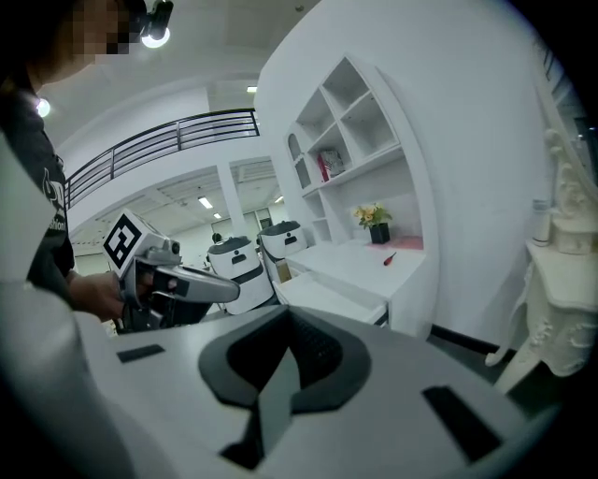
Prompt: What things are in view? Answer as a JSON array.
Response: ["person", "hand-held device with a black and white marker", "white desk with shelves", "potted flowers", "small red object", "open drawer", "white and black machines", "black railing", "ornate white table", "ceiling lights"]

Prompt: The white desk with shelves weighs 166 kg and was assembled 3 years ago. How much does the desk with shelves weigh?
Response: The desk with shelves weighs 166 kg.

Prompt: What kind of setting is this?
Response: Indoor room with white furniture

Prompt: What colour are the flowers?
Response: Mostly yellow

Prompt: How much distance separates the camera from the point at column 391, row 246? A rough figure will do. Spell it out.
Response: seventy-five centimetres

Prompt: Can you tell me which is farther away, the screwdriver located at column 390, row 258 or the point at column 223, row 230?
Response: the point at column 223, row 230

Prompt: Judge whether the point at column 397, row 229 lies more than 200 centimetres away from the camera. (Y/N)
Response: N

Prompt: Need the closer of the point at column 266, row 222 and the point at column 349, row 159 to the camera.
Response: the point at column 349, row 159

